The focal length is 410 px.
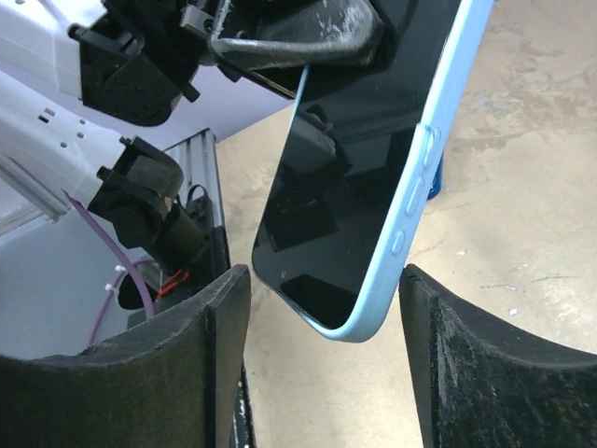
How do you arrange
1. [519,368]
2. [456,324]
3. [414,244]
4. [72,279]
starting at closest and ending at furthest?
[519,368]
[456,324]
[414,244]
[72,279]

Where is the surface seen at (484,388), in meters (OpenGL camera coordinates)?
(0.031, -0.028, -0.065)

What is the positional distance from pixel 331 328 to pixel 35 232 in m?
0.752

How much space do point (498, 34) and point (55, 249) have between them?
737 mm

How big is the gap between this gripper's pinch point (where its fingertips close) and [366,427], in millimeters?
202

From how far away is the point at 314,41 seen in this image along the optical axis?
14.6 centimetres

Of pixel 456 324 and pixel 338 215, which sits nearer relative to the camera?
pixel 456 324

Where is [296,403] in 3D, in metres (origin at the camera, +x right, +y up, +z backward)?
(-0.002, -0.148, -0.331)

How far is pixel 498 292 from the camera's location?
1.041ft

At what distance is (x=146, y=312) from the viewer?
45.1 cm

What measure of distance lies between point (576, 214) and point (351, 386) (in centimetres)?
24.3

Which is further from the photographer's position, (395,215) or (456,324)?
(395,215)

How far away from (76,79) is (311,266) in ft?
0.821

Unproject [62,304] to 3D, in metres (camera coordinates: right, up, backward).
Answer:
(-0.307, -0.105, -0.547)

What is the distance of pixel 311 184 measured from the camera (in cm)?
14.9

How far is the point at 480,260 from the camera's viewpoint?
0.342 meters

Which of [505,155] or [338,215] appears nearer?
[338,215]

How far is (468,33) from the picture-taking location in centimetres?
11.0

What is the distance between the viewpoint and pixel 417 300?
114 mm

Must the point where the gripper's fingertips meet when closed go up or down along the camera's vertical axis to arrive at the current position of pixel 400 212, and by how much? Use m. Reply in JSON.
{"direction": "up", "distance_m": 0.021}

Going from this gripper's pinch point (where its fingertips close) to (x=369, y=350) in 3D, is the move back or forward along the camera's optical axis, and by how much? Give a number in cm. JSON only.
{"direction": "forward", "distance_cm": 18.4}

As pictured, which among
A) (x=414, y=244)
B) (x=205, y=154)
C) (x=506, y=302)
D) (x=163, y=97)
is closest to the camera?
(x=163, y=97)

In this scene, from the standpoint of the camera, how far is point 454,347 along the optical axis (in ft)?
0.264

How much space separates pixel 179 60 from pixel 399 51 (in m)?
0.208

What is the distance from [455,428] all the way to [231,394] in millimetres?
65

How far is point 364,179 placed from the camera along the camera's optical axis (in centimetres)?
12.7

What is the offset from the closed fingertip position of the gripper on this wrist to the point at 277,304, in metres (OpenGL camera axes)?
(-0.030, -0.063, -0.259)
